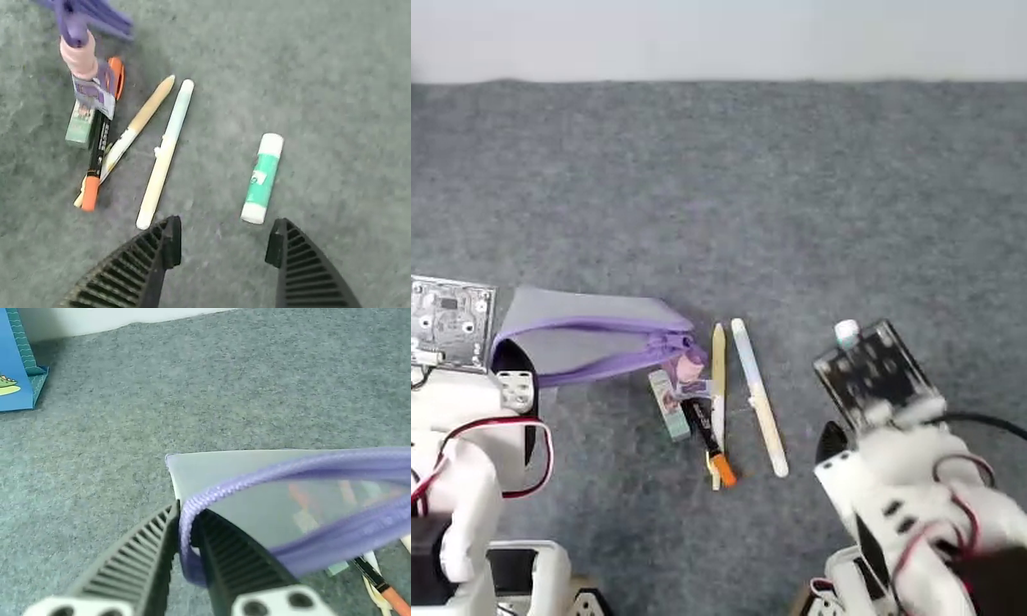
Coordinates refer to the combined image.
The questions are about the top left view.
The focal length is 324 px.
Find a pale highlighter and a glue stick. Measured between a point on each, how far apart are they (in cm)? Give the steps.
Pale highlighter: pixel (163, 154), depth ≈ 27.7 cm
Glue stick: pixel (262, 178), depth ≈ 28.1 cm
Gap in the image plane ≈ 8.7 cm
Depth gap = 28.1 − 27.7 = 0.4 cm
Distance = √(gap in the image plane² + depth gap²) = √(8.7² + 0.4²) = 8.7 cm
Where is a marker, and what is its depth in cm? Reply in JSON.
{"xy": [99, 148], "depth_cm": 25.9}
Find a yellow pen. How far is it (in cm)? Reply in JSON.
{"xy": [144, 119], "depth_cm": 28.5}
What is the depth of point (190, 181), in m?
0.28
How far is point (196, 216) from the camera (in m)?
0.28
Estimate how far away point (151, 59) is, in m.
0.31
